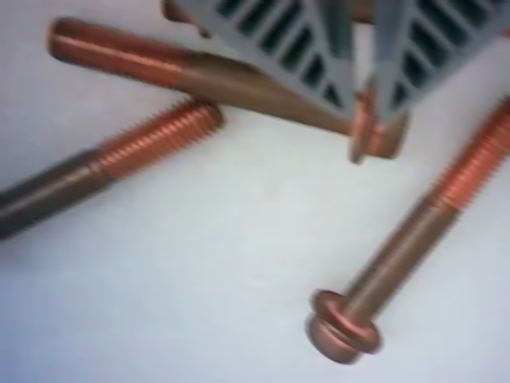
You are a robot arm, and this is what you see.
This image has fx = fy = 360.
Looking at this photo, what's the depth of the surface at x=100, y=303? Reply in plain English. Looking through the camera, the surface at x=100, y=303 is about 147 millimetres away.
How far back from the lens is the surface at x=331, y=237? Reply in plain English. In this image, the depth of the surface at x=331, y=237 is roughly 137 millimetres.
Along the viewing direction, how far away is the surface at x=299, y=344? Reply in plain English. The surface at x=299, y=344 lies at roughly 142 millimetres from the camera.
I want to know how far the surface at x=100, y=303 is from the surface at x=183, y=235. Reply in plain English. In the real scene, the surface at x=100, y=303 and the surface at x=183, y=235 are separated by 45 millimetres, point to point.
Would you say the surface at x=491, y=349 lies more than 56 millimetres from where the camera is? yes
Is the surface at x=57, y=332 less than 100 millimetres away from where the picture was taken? no
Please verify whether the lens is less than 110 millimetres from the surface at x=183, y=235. no
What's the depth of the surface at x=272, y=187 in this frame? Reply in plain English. The estimated depth of the surface at x=272, y=187 from the camera is 135 millimetres.
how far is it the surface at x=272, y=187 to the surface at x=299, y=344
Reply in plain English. Measured point to point, the surface at x=272, y=187 and the surface at x=299, y=344 are 63 millimetres apart.
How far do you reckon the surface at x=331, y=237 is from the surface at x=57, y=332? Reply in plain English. Going straight from the surface at x=331, y=237 to the surface at x=57, y=332 covers 119 millimetres.
